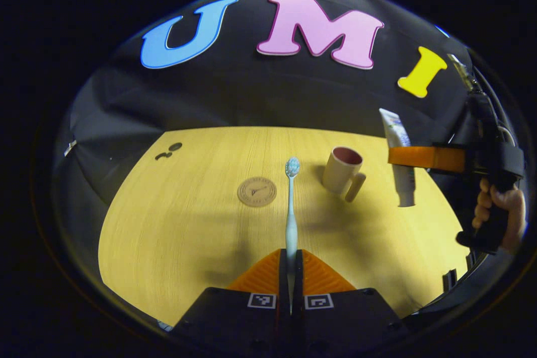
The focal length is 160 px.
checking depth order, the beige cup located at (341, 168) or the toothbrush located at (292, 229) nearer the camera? The toothbrush.
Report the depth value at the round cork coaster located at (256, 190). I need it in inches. 13.7 in.
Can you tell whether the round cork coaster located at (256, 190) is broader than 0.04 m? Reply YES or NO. YES.
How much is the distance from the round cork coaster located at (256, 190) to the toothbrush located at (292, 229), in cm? 23.6 cm.
